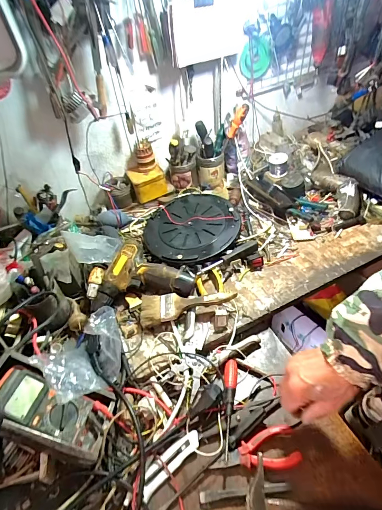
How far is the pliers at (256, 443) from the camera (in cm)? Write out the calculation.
Opposite edges: (237, 455), (301, 454)
Actual size across the view ≈ 9.7 cm
Apparent size = √((301 - 237)² + (455 - 454)²) = 64 px
Focal length ≈ 310 px
Depth = focal length × actual size / apparent size = 310 × 9.7 / 64 = 47.0 cm
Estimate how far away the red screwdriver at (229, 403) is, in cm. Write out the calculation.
Opposite edges: (227, 360), (227, 460)
Actual size across the view ≈ 16.8 cm
Apparent size = 460 - 360 = 100 px
Depth = focal length × actual size / apparent size = 310 × 16.8 / 100 = 52.1 cm
